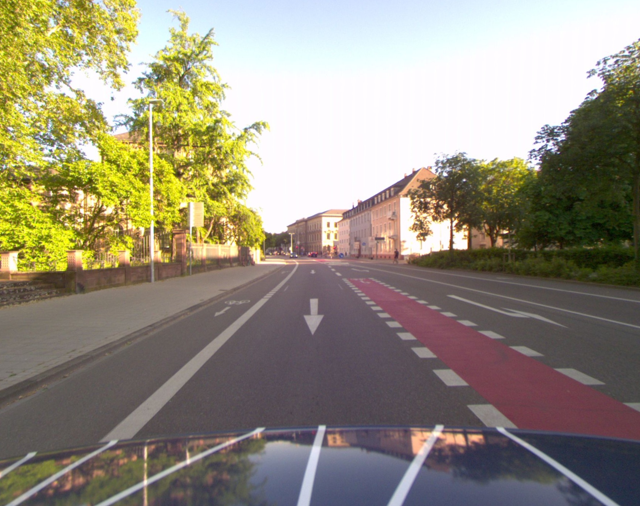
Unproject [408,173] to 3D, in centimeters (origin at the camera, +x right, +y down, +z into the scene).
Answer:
(1842, -1640, 7178)

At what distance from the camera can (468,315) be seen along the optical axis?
8529 mm

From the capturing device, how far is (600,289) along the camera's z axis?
565 inches

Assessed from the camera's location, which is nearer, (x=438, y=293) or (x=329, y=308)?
(x=329, y=308)

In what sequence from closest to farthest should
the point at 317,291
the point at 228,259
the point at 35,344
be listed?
1. the point at 35,344
2. the point at 317,291
3. the point at 228,259

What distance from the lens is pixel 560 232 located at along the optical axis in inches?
1033

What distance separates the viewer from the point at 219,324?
813 centimetres

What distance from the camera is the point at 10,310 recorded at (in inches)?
363

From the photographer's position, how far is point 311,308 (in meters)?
9.95

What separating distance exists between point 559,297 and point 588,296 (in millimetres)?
1299

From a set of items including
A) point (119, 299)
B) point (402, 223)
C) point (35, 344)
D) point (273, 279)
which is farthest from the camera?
point (402, 223)

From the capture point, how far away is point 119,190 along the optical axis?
47.4ft

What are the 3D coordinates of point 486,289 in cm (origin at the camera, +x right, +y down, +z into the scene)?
(677, 147, 1401)

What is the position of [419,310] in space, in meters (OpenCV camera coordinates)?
(2.67, 1.54, 9.26)

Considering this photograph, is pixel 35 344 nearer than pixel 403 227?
Yes

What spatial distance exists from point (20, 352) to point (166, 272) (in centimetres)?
1334

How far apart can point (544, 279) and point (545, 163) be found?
645 centimetres

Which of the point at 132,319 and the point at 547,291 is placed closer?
the point at 132,319

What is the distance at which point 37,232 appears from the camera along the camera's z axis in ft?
46.7

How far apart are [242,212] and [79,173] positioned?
20438 millimetres

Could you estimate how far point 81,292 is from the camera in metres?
11.9

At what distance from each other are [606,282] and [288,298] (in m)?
13.8

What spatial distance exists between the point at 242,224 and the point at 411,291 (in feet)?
96.7
